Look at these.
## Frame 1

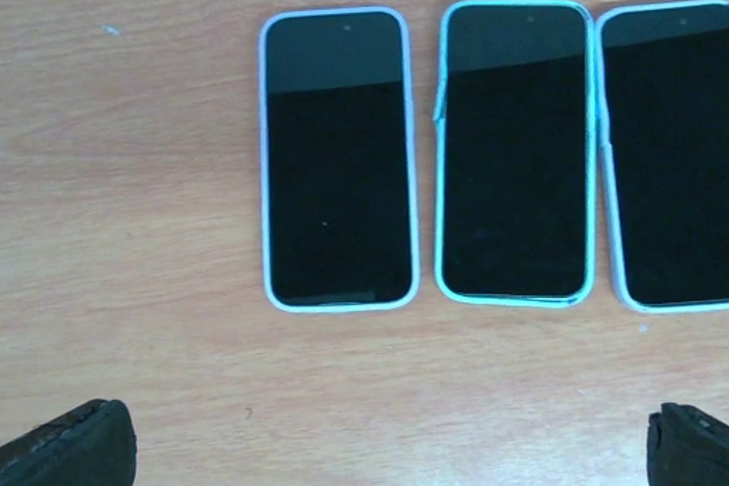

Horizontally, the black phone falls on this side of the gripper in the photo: right
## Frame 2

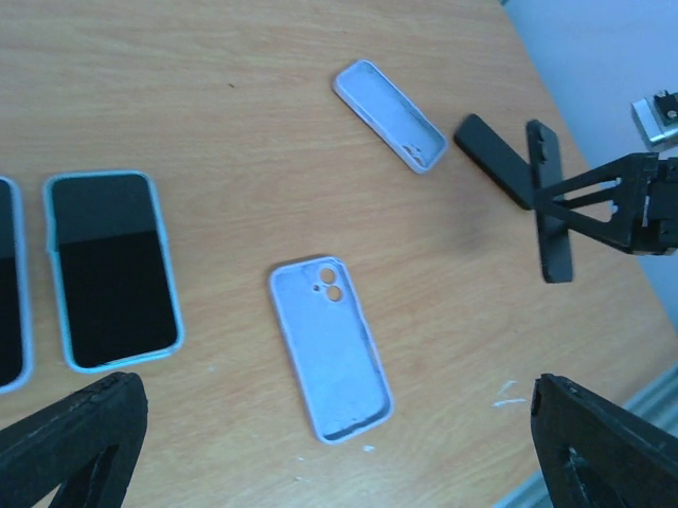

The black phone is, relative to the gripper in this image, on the left.
